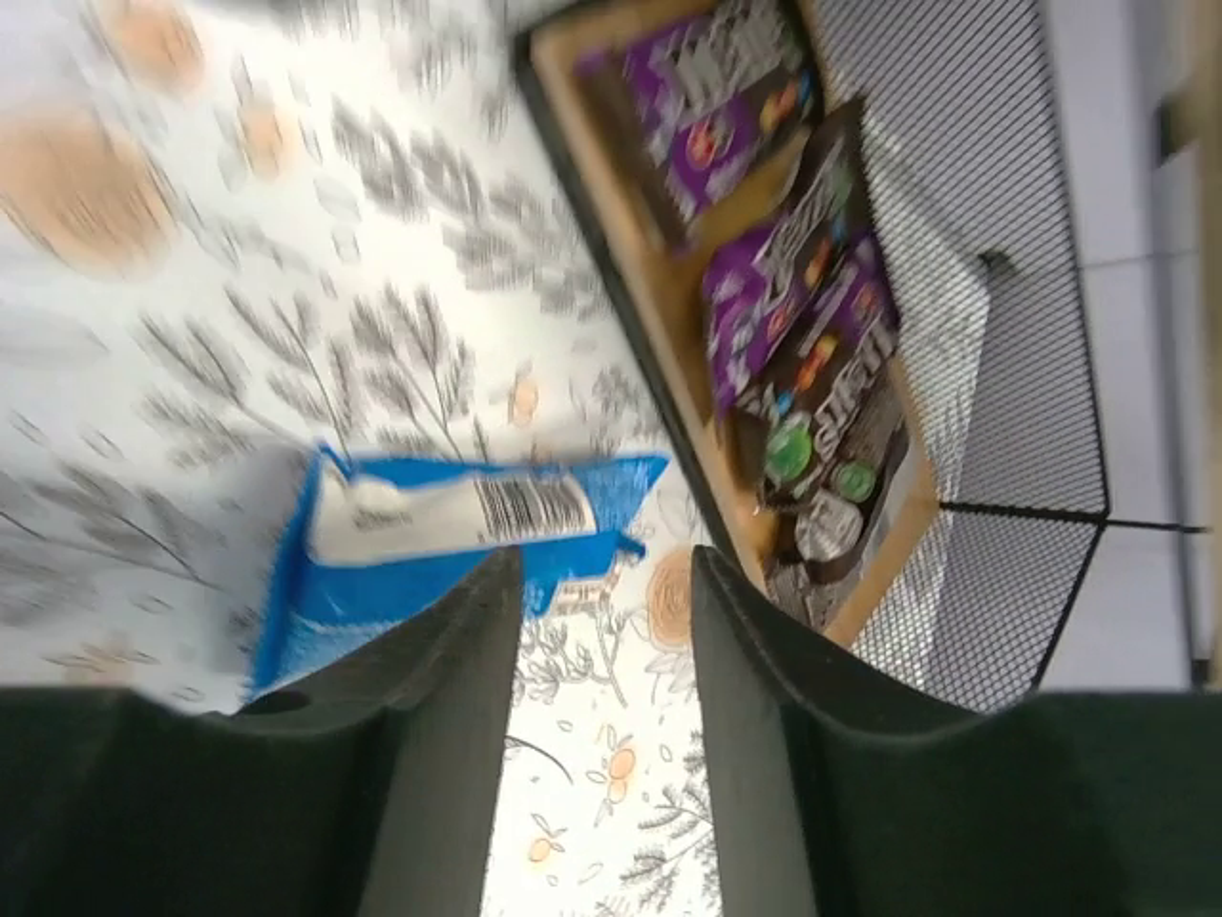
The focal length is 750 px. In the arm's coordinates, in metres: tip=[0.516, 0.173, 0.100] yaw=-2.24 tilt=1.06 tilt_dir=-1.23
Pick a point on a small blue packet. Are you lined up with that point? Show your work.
Small blue packet: at (384, 533)
Going straight down, the gripper lands at: (448, 534)
Offset right in the picture ~ -0.015 m
Offset up in the picture ~ 0.001 m
Picture right, in the arm's axes = (cos(yaw), sin(yaw)) = (cos(-2.24), sin(-2.24)) = (-0.620, -0.784)
Picture up, in the arm's axes = (-sin(yaw), cos(yaw)) = (0.784, -0.620)
Move = offset right * picture right + offset up * picture up = -0.015 * (-0.620, -0.784) + 0.001 * (0.784, -0.620) = (0.010, 0.011) m
Target = tip + move = (0.516, 0.173) + (0.010, 0.011) = (0.526, 0.184) m
Distance to move = sqrt(0.010**2 + 0.011**2) = 0.015 m
Lined up (within 0.02 m)? 0.015 < 0.02, so yes
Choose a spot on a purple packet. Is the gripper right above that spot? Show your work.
Purple packet: at (711, 94)
Going straight down, the gripper lands at: (448, 534)
Offset right in the picture ~ 0.094 m
Offset up in the picture ~ 0.136 m
Picture right, in the arm's axes = (cos(yaw), sin(yaw)) = (cos(-2.24), sin(-2.24)) = (-0.620, -0.784)
Picture up, in the arm's axes = (-sin(yaw), cos(yaw)) = (0.784, -0.620)
Move = offset right * picture right + offset up * picture up = 0.094 * (-0.620, -0.784) + 0.136 * (0.784, -0.620) = (0.048, -0.158) m
Target = tip + move = (0.516, 0.173) + (0.048, -0.158) = (0.564, 0.015) m
Distance to move = sqrt(0.048**2 + (-0.158)**2) = 0.165 m
Lined up (within 0.02 m)? 0.165 >= 0.02, so no
